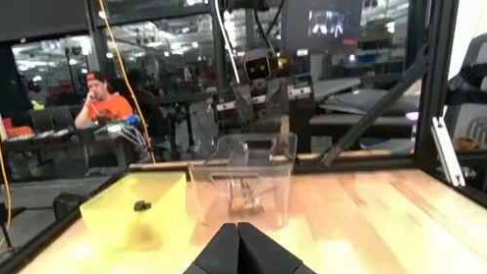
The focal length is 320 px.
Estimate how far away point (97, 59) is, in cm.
338.0
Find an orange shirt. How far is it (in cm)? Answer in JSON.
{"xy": [111, 109], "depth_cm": 282.2}
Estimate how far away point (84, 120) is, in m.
2.598
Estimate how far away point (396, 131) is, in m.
0.922
